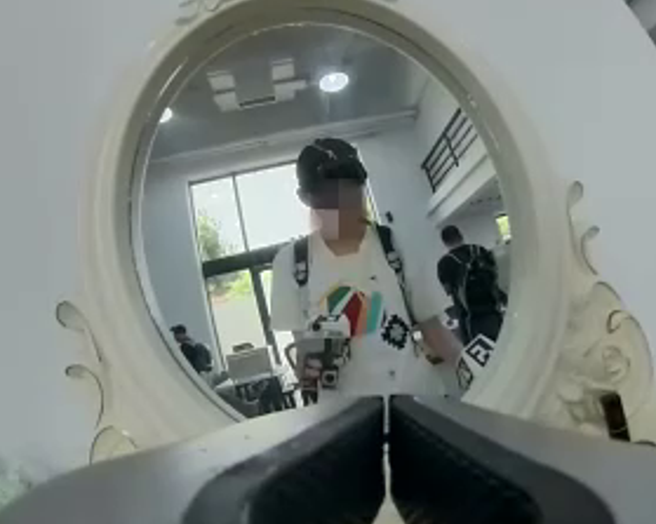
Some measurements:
* **lens-to-point at (x=523, y=99) distance:** 16 inches
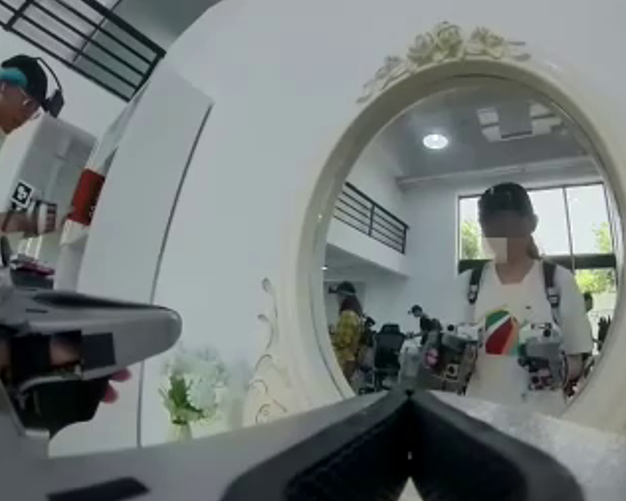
* **lens-to-point at (x=422, y=206) distance:** 17 inches
